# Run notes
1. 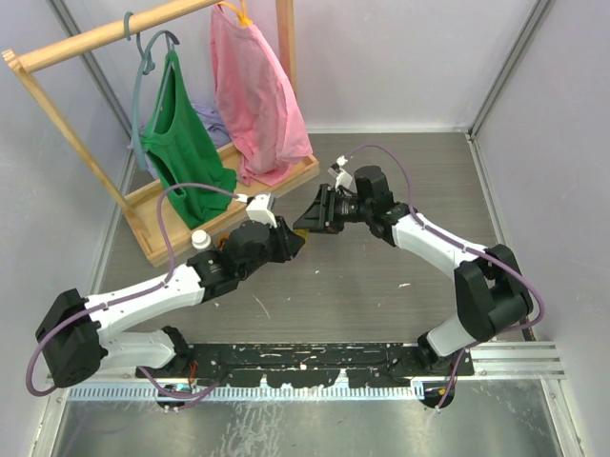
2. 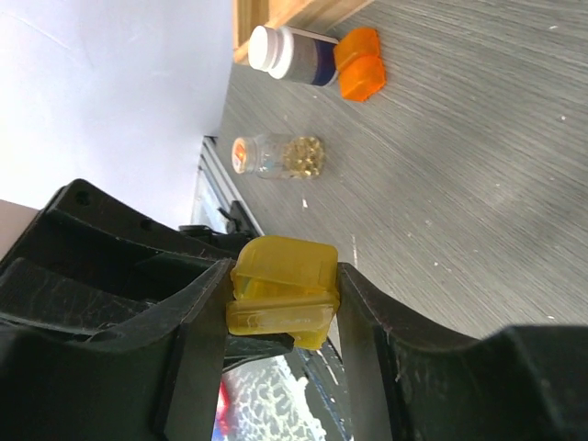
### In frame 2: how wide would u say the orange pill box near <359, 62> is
It measures about 0.044 m.

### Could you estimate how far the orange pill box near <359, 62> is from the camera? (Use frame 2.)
The camera is 0.323 m from the orange pill box near <359, 62>.

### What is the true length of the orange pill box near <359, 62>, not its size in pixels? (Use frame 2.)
About 0.064 m, I think.

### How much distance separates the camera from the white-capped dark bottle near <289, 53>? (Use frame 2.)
It's 0.341 m away.

